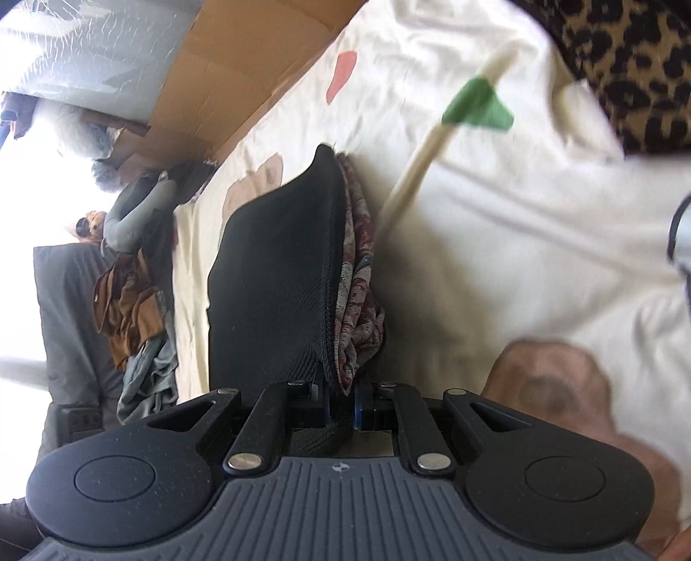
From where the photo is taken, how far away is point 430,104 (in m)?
0.217

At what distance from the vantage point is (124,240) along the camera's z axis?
0.664 m

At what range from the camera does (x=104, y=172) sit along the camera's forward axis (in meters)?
0.682

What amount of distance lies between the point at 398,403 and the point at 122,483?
0.072 meters

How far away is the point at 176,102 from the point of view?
547mm

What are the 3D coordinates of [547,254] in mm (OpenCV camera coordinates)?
(110, -20, 147)

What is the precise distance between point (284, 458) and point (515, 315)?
0.149 meters

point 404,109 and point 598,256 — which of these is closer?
point 598,256

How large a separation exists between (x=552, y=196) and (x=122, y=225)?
864 millimetres

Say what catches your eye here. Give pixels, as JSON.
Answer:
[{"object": "garment", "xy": [277, 276]}]

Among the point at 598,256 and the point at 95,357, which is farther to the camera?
the point at 95,357

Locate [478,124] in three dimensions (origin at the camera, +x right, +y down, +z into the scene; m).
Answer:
(0.092, -0.115, 0.184)

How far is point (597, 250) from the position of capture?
12.4cm

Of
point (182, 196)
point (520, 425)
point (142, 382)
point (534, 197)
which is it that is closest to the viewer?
point (520, 425)

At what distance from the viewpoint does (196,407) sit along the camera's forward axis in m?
0.077

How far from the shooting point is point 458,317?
7.35 inches

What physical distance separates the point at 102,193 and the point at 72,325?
40.1 cm

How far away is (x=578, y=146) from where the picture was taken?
0.427 ft
